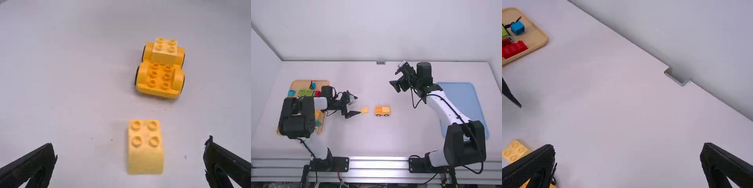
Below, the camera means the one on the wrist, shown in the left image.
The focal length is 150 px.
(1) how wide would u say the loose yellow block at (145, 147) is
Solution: 3 cm
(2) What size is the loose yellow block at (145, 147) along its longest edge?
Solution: 5 cm
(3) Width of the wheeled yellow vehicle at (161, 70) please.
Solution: 6 cm
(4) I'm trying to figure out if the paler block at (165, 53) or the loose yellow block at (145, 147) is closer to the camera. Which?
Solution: the loose yellow block
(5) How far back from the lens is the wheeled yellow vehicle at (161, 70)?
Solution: 20 cm
